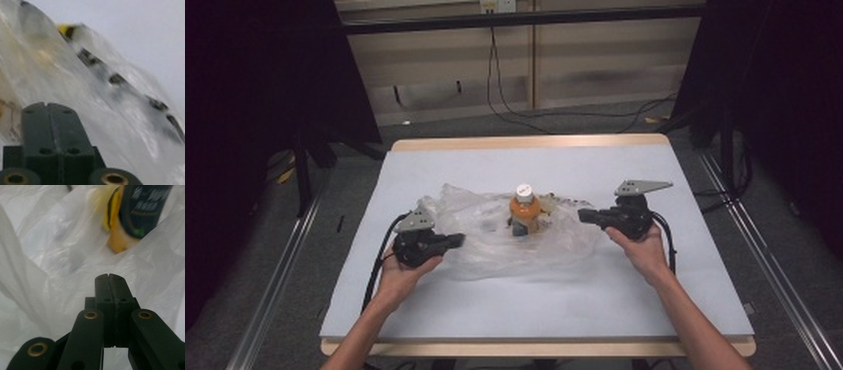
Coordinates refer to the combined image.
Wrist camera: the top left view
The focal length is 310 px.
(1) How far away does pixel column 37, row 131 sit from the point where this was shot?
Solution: 92 mm, roughly.
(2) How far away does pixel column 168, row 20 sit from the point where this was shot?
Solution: 294 mm, roughly.
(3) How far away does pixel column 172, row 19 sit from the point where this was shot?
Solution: 294 mm, roughly.
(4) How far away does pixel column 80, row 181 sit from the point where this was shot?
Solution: 81 mm, roughly.
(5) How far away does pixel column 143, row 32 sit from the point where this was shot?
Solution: 283 mm, roughly.
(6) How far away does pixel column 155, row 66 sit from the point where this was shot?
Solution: 250 mm, roughly.
